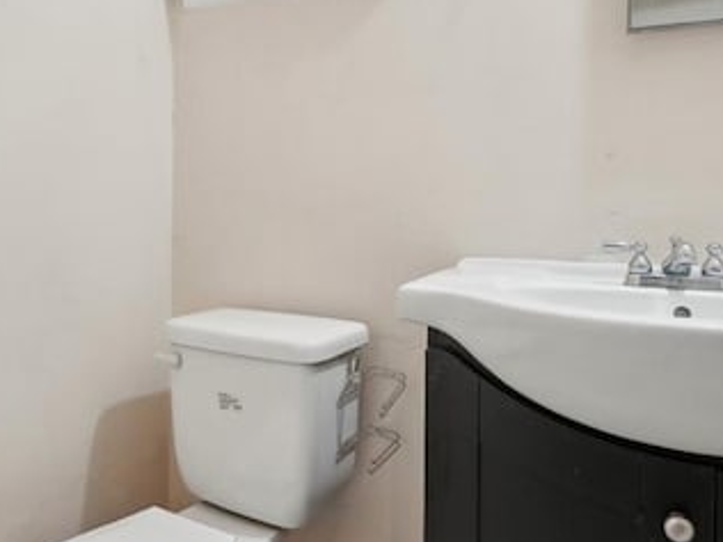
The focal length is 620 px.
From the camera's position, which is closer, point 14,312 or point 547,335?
point 547,335

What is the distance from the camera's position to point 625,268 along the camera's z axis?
100 centimetres

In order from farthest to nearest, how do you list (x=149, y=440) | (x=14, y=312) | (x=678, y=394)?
(x=149, y=440), (x=14, y=312), (x=678, y=394)

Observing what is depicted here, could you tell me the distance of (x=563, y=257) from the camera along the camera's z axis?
41.7 inches

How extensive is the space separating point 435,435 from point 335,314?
50 centimetres

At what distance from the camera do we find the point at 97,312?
1301mm

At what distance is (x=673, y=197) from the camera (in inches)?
38.8

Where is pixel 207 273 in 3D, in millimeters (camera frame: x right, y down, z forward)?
(-361, 1, 1430)

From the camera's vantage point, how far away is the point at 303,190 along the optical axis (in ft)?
4.22

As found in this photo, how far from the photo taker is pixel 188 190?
1.44 metres

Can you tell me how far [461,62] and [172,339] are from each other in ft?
2.43

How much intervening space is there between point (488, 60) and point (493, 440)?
2.19ft

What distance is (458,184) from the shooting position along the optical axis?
3.71ft

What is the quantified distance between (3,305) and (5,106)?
1.20ft

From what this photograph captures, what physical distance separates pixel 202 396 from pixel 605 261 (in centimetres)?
74

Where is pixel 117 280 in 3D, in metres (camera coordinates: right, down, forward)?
(-0.54, 0.02, 1.34)

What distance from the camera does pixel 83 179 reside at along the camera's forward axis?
1242mm

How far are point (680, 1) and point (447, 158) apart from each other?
1.44 feet

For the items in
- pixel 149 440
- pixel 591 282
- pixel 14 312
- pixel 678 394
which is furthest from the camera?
pixel 149 440

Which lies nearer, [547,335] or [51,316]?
[547,335]

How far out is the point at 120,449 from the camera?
4.54 feet

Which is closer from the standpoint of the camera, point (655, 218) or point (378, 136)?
point (655, 218)

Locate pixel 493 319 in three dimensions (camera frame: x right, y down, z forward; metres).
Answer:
(0.14, 0.05, 0.70)
